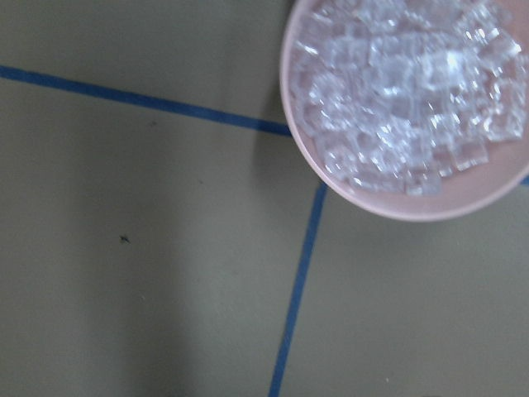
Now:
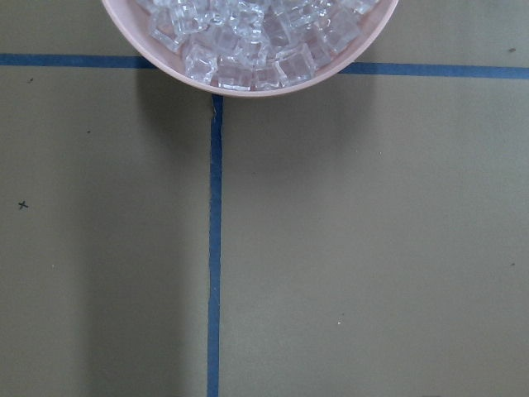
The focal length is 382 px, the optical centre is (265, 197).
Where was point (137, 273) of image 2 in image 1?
[221, 315]
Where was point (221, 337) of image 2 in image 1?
[284, 379]
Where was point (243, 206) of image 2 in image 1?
[327, 270]
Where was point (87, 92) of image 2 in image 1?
[206, 144]
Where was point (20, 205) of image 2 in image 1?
[121, 238]
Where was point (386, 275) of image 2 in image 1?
[435, 346]
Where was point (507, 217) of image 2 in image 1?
out of view
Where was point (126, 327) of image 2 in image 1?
[202, 360]
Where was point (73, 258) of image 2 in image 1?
[166, 294]
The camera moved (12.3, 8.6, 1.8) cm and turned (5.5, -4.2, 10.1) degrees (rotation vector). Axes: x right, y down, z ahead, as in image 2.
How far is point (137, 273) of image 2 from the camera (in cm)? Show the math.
In image 1: (221, 315)
Lens distortion: small
Without the rotation = (221, 315) rotated by (-5.5, 4.2, -10.1) degrees = (273, 359)
Shift in x = 273 − 137 = 136 px
Pixels from centre = 273 − 265 = 8 px
Depth = (focal length × move right − pixels from centre × move ahead) ÷ shift = (382 × 12.3 − 8 × 1.8) ÷ 136 = (4698.6 − 14.4) ÷ 136 = 4684.2 ÷ 136 = 34.4 cm
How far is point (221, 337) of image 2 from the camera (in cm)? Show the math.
In image 1: (284, 379)
Lens distortion: small
Without the rotation = (284, 379) rotated by (-5.5, 4.2, -10.1) degrees = (351, 419)
Shift in x = 351 − 221 = 130 px
Pixels from centre = 351 − 265 = 86 px
Depth = (focal length × move right − pixels from centre × move ahead) ÷ shift = (382 × 12.3 − 86 × 1.8) ÷ 130 = (4698.6 − 154.8) ÷ 130 = 4543.8 ÷ 130 = 35.0 cm
